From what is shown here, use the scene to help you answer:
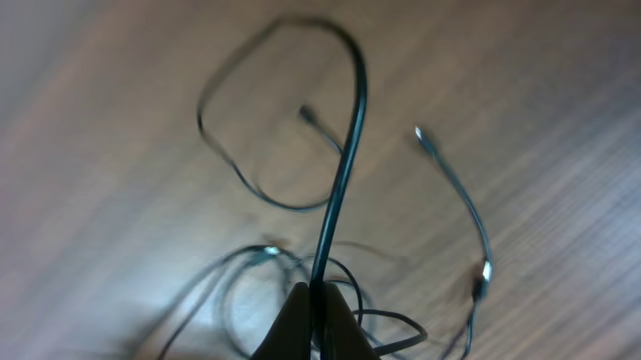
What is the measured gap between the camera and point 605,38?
0.894 feet

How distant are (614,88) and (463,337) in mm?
247

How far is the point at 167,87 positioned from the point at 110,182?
0.441 ft

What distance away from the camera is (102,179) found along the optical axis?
1.286 ft

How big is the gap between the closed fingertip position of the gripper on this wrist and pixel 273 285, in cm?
25.0

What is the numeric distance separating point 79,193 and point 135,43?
0.649 feet

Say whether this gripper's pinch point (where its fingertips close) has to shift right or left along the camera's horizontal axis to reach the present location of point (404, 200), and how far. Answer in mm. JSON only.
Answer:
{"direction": "right", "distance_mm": 81}

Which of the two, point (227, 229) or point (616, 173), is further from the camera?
point (227, 229)

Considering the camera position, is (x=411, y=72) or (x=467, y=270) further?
(x=411, y=72)

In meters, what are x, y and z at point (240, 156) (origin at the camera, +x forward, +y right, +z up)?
(0.348, -0.082, 0.024)

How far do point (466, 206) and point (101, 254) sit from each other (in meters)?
0.408

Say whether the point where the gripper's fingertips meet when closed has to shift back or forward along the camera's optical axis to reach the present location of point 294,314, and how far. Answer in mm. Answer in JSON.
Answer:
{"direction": "back", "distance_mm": 23}

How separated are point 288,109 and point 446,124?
0.509ft

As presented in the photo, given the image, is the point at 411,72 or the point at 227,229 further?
the point at 227,229

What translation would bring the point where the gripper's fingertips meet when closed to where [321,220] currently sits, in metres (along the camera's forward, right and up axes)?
(0.227, 0.004, -0.006)

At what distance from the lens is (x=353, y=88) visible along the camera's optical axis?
32.3 centimetres

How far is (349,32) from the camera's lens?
0.328 meters

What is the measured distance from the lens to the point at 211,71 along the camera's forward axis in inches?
14.34

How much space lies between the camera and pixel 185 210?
0.361 metres

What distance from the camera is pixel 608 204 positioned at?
0.866 feet

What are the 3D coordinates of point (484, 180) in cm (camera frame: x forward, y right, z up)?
(28.8, 14.9, -0.1)

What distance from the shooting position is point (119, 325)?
372 millimetres

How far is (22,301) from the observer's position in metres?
0.410

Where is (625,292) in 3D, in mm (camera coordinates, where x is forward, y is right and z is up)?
(258, 246, -91)

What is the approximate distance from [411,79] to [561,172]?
0.153m
